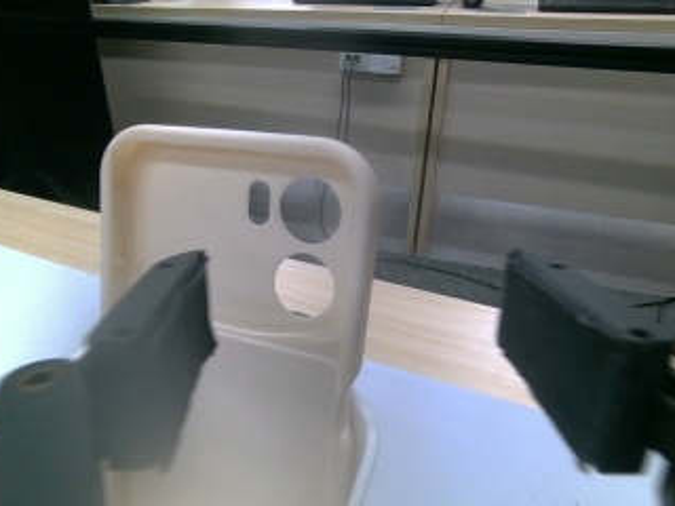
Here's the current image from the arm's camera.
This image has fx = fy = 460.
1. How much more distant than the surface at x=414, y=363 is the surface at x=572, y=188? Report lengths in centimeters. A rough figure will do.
Roughly 97 cm
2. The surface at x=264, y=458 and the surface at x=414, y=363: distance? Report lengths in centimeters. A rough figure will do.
Roughly 17 cm
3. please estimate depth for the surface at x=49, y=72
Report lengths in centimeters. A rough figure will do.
Roughly 117 cm
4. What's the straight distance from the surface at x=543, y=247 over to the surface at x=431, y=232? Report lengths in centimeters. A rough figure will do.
Roughly 34 cm
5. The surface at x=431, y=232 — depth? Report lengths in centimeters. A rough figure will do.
Roughly 152 cm
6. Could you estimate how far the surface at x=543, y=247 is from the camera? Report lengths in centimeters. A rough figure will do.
Roughly 144 cm
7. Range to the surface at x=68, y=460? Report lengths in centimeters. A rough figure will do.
Roughly 5 cm
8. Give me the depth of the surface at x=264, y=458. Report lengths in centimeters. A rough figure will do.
Roughly 14 cm
